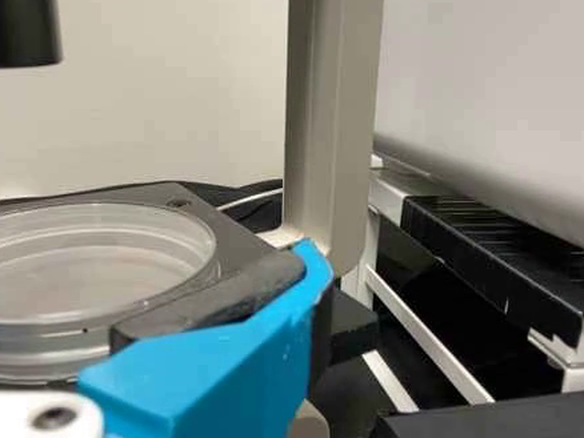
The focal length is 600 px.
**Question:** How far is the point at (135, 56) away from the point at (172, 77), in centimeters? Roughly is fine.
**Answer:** Approx. 8cm.

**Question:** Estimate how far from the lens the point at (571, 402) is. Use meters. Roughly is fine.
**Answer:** Approx. 0.20m.

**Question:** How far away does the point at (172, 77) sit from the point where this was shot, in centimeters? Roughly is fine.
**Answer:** Approx. 113cm.

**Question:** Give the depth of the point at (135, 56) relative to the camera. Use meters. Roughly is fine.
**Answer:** Approx. 1.09m.

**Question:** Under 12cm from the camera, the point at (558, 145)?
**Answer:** No.

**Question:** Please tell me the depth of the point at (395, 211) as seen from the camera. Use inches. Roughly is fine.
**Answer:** Approx. 18in.

